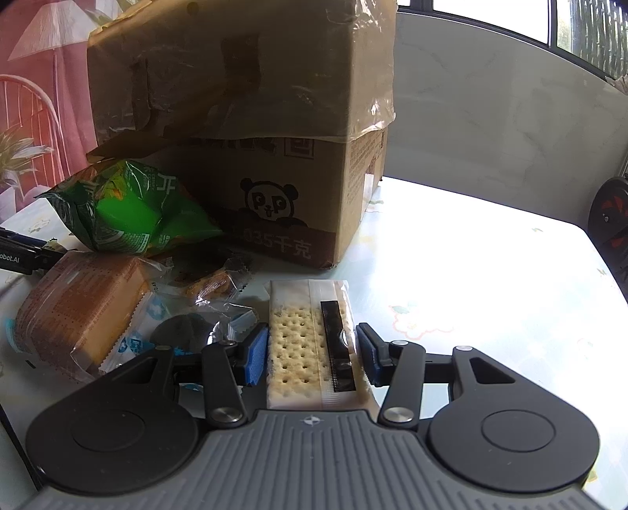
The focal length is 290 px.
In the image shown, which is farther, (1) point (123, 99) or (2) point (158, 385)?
(1) point (123, 99)

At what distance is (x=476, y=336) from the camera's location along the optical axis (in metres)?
0.17

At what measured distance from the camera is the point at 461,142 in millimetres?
1216

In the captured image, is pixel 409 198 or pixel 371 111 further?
pixel 409 198

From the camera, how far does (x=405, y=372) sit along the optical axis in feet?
0.25

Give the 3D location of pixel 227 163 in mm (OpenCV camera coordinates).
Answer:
(-62, -69, 198)

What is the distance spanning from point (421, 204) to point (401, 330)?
8.20 inches

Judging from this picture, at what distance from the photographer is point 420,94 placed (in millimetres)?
1148

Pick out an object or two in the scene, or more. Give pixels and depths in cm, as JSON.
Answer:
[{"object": "puffy green chip bag", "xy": [130, 212], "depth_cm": 16.1}, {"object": "table", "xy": [491, 275], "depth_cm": 21.9}, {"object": "cardboard box", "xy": [255, 118], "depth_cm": 16.6}, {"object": "brown bread pack", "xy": [79, 314], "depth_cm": 12.3}, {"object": "small brown wrapper", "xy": [212, 286], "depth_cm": 18.4}, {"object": "dark silver packet", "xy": [188, 328], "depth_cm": 15.1}]

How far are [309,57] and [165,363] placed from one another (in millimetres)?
161

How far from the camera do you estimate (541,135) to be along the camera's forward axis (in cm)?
102.5

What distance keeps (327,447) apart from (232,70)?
19.6 centimetres

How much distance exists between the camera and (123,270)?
0.514 feet

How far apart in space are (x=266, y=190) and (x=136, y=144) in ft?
0.48

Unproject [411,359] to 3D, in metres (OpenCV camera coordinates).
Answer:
(0.030, 0.031, 0.083)

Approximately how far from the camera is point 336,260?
0.21 m

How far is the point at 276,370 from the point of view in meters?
0.11

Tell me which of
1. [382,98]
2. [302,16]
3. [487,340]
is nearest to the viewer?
[302,16]
